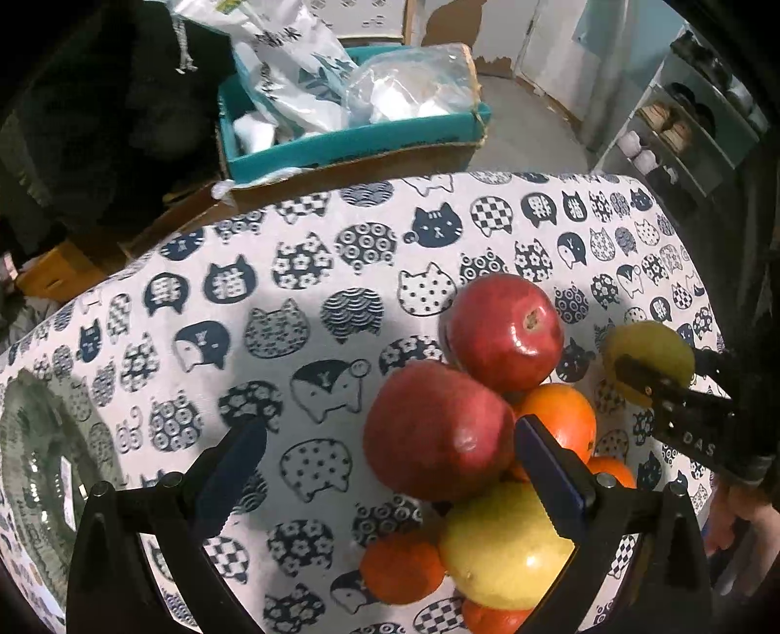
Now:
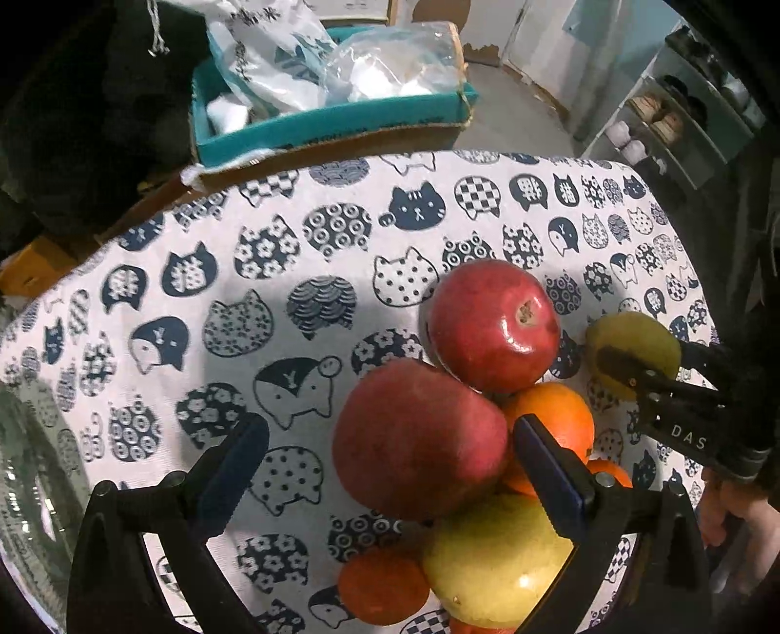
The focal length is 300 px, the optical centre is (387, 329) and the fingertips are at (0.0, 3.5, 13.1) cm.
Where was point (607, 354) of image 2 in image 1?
[622, 363]
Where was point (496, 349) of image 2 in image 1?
[506, 353]
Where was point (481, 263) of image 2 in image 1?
[494, 277]
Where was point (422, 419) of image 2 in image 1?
[440, 416]
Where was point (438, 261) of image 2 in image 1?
[456, 275]
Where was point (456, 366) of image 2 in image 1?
[471, 369]
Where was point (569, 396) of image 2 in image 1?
[572, 396]
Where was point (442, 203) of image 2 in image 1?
[460, 222]
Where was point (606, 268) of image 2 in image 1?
[612, 279]
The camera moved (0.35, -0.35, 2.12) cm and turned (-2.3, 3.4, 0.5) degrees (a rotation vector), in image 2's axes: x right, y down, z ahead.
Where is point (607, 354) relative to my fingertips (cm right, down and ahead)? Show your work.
Same point in image 1: (622, 363)
Lens distortion: too large to triangulate
Depth ~ 15.3 cm
Right of the camera ~ 14.0 cm
Down from the camera ~ 1.6 cm
Offset = (right, down, depth) - fingertips = (14.0, 1.6, 15.3) - (0.0, 3.5, 13.1) = (14.0, -1.9, 2.2) cm
If I closed now, would that point be between the fingertips? no
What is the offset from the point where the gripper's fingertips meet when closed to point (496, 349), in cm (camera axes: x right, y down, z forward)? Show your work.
Same point in image 1: (506, 353)
Lens distortion: too large to triangulate
Depth ~ 12.7 cm
Right of the camera ~ 4.8 cm
Down from the camera ~ 0.9 cm
Offset = (right, down, depth) - fingertips = (4.8, 0.9, 12.7) - (0.0, 3.5, 13.1) = (4.8, -2.6, -0.4) cm
If I closed now, would that point be between the fingertips? no
